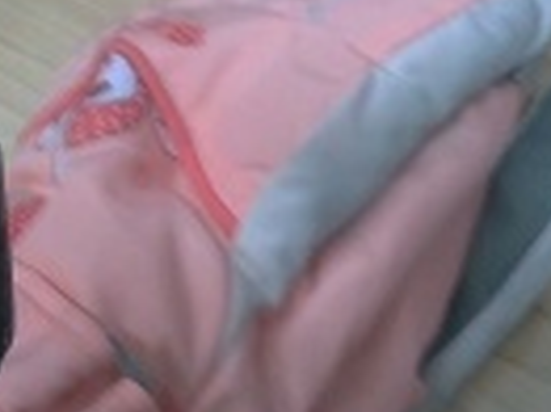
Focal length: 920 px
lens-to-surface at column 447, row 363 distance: 196 mm
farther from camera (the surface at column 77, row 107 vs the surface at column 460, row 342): the surface at column 460, row 342
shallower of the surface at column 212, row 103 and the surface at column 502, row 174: the surface at column 212, row 103
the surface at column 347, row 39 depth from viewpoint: 161 mm
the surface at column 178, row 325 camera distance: 142 mm
